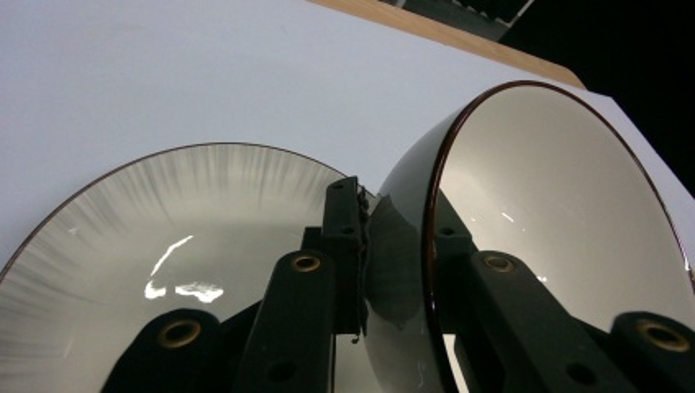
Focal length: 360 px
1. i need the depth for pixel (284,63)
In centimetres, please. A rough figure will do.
around 29 cm
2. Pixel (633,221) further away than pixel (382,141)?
no
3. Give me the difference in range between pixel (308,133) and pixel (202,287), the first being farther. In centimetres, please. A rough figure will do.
around 9 cm
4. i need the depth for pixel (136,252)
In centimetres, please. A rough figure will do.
around 16 cm
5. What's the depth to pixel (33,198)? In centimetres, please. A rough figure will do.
around 16 cm
